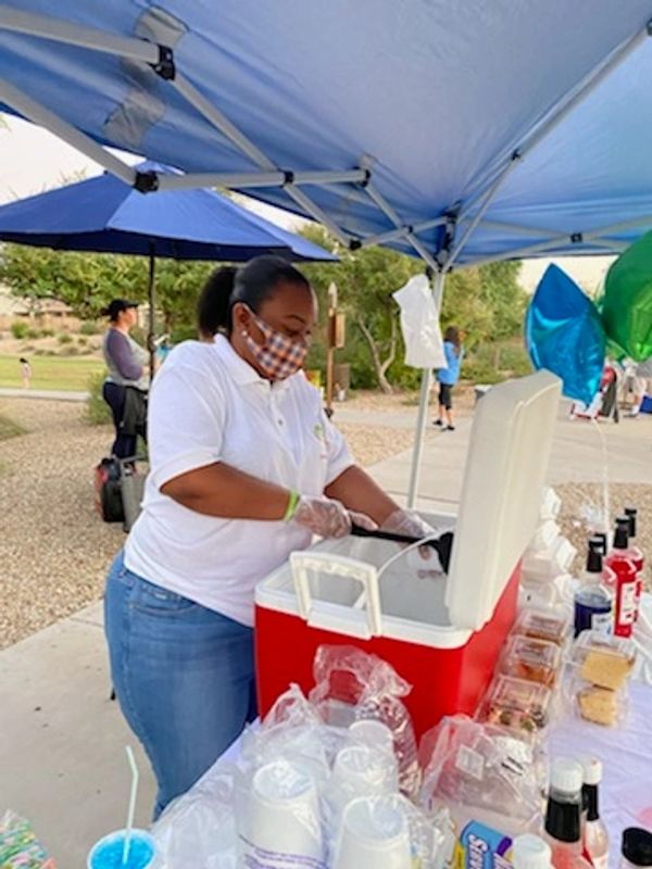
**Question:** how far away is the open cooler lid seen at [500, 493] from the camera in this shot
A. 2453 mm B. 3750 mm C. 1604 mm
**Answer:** C. 1604 mm

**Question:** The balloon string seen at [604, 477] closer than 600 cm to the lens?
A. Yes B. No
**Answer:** A. Yes

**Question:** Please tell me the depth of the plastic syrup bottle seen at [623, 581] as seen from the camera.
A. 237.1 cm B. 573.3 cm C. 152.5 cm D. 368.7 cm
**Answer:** A. 237.1 cm

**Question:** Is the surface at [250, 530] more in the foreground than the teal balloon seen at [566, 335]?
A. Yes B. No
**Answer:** A. Yes

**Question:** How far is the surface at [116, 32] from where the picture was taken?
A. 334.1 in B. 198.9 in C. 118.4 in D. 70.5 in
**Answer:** D. 70.5 in

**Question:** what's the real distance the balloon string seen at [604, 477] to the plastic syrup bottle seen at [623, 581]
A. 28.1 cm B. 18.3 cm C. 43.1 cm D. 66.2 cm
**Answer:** C. 43.1 cm

